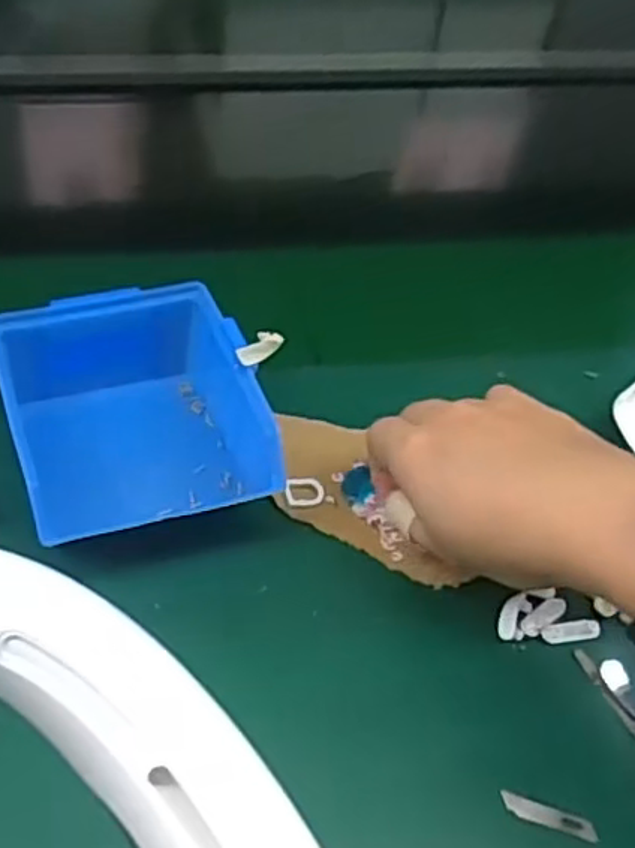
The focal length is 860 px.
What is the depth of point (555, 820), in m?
0.347
